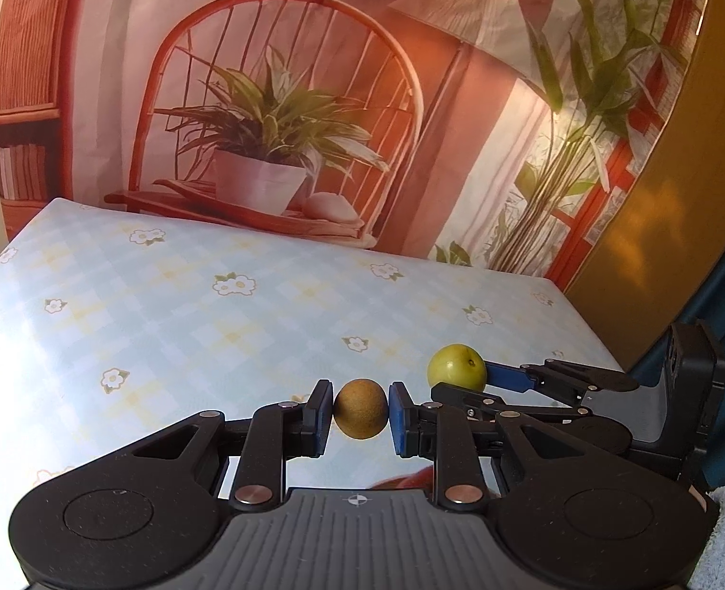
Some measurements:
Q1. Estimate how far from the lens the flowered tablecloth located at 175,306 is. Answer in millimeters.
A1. 306

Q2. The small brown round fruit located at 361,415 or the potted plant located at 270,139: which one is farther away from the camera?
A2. potted plant

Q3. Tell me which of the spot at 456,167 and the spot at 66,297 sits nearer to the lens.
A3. spot at 66,297

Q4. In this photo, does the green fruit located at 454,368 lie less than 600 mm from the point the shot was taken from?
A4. yep

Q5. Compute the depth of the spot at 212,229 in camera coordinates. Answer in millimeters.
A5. 421

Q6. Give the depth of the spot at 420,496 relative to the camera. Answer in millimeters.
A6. 59

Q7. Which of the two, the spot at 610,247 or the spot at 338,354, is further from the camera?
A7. spot at 610,247

